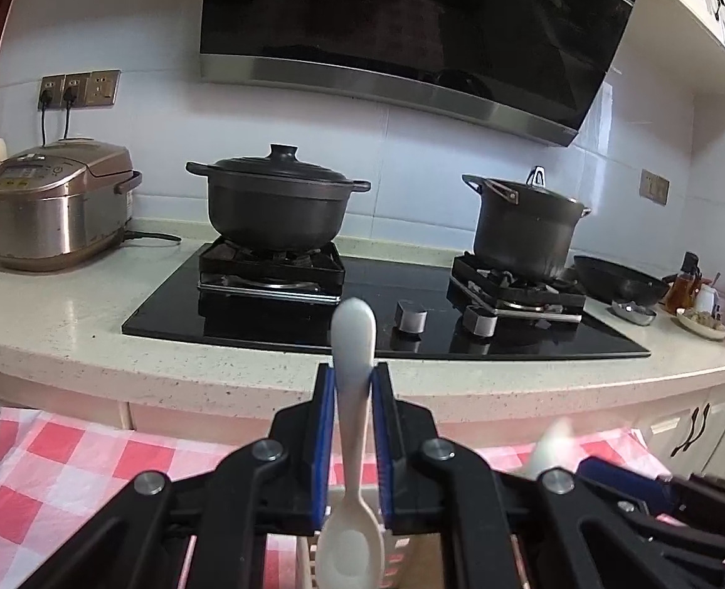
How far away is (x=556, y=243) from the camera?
61.6 centimetres

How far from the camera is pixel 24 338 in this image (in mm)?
307

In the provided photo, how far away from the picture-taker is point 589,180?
0.984 meters

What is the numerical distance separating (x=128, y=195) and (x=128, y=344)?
1.497ft

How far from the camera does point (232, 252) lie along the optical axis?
1.792 feet

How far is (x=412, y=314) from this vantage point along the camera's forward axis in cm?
47.5

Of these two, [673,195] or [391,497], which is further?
[673,195]

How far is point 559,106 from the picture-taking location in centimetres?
76.2

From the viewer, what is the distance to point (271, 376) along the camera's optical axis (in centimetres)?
36.0

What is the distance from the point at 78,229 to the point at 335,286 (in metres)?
0.441

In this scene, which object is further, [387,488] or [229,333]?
[229,333]

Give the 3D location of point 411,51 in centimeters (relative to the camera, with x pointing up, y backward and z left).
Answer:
(49.0, -66.8, -10.1)

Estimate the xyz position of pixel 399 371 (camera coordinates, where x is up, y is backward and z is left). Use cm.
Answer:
(-8.2, -40.8, -3.9)

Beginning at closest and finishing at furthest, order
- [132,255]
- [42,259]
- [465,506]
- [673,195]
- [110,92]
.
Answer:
[465,506] < [42,259] < [132,255] < [110,92] < [673,195]

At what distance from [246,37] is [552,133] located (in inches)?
29.08

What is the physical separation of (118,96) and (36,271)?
497mm

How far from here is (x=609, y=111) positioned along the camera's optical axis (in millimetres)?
921

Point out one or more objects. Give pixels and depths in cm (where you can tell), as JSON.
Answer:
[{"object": "rice cooker", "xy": [54, 200], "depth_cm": 44.7}, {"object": "black hob", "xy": [387, 307]}, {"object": "slim white spoon", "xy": [352, 496]}]
